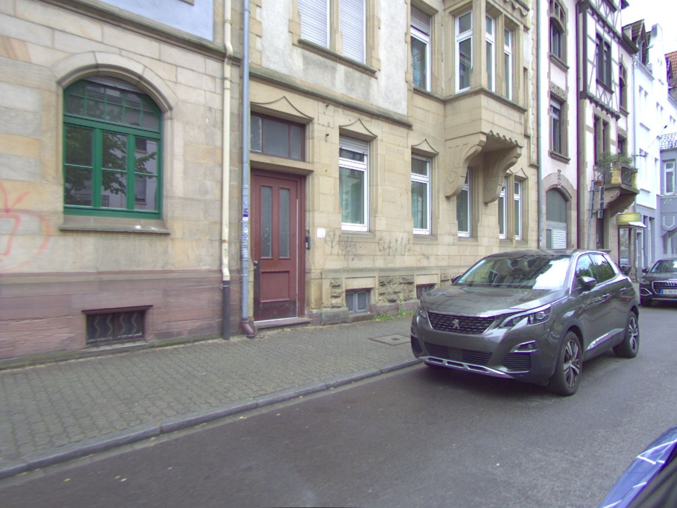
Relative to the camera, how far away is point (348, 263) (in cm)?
885

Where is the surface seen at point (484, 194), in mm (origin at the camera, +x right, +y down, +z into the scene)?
(4270, -1696, 12640)

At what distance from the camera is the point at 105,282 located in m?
5.60

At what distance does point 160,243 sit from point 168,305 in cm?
91

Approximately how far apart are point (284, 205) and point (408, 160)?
3639mm

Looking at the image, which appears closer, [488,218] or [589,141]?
[488,218]

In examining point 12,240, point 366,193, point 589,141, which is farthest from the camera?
point 589,141

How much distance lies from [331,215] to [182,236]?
10.4 feet

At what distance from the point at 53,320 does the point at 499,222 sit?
39.1 ft

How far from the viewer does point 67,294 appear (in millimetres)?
5275

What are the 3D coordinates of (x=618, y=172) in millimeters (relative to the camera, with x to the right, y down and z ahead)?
(11314, -3165, 17693)

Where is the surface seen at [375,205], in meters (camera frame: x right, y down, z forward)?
(0.83, -1.05, 9.50)

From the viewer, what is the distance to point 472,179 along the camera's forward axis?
41.2 feet

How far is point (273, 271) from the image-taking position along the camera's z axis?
7.88 meters

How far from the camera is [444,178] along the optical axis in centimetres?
1123

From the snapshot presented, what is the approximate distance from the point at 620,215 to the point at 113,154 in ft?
71.5

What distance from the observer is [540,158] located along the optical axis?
15190 millimetres

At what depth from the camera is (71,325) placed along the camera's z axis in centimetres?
531

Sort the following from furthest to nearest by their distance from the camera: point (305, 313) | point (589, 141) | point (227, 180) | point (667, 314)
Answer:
point (589, 141) → point (667, 314) → point (305, 313) → point (227, 180)

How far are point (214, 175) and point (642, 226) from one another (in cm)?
2278

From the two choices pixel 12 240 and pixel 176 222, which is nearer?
pixel 12 240

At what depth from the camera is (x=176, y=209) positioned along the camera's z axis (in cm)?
635

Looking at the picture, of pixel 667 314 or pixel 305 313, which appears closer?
pixel 305 313
